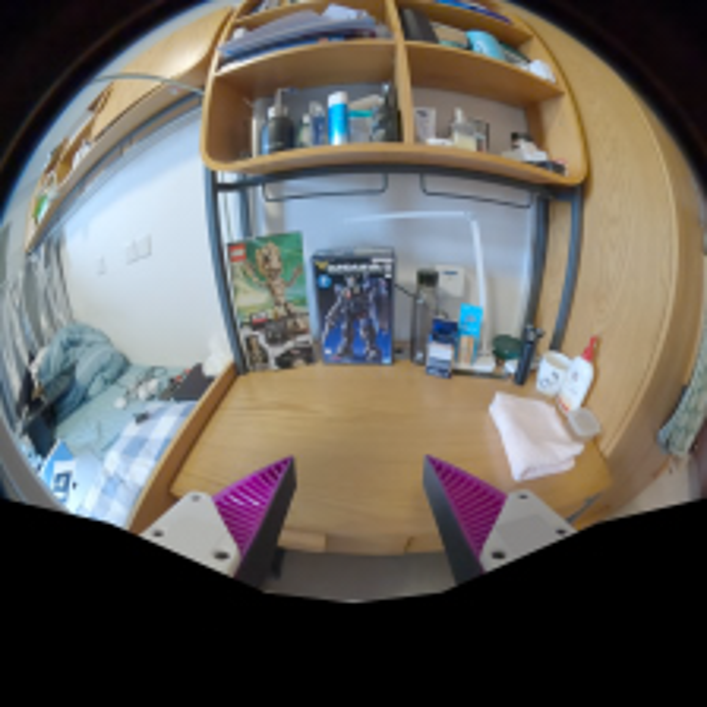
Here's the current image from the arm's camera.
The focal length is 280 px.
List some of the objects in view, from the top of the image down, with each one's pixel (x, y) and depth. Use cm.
1. wooden shelf: [367, 153], 42.6 cm
2. blue robot model box: [355, 288], 64.5 cm
3. dark glass bottle: [424, 310], 67.8 cm
4. small blue box: [471, 317], 63.8 cm
5. small blue box: [440, 345], 65.4 cm
6. white desk lamp: [484, 361], 70.8 cm
7. white cup: [553, 364], 56.0 cm
8. white bottle with red cap: [576, 383], 47.8 cm
9. white cloth: [534, 440], 41.9 cm

